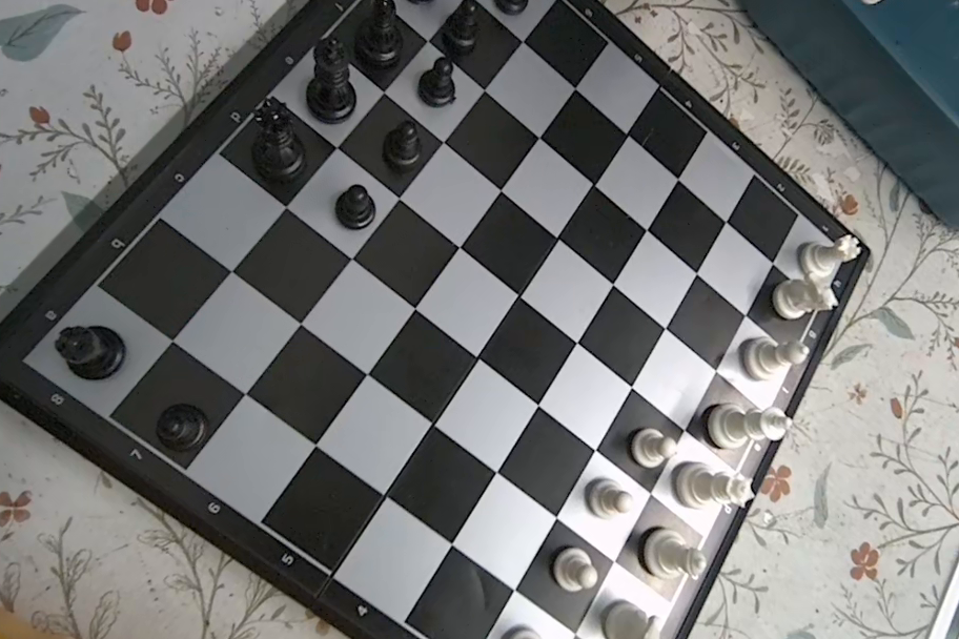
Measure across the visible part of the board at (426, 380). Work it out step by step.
Actual size ≈ 27.7 cm
Opposite edges: (282, 588), (654, 55)
Size in pixels = √((654 − 282)² + (588 − 55)²) = 650 px
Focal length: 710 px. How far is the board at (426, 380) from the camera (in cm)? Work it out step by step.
Depth = focal length × actual size ÷ size in pixels = 710 × 27.7 ÷ 650 = 30.3 cm
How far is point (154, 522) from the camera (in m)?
0.266
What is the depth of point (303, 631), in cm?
27.6
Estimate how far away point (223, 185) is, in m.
0.279
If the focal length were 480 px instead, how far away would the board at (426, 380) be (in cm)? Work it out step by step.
Depth = focal length × actual size ÷ size in pixels = 480 × 27.7 ÷ 650 = 20.5 cm
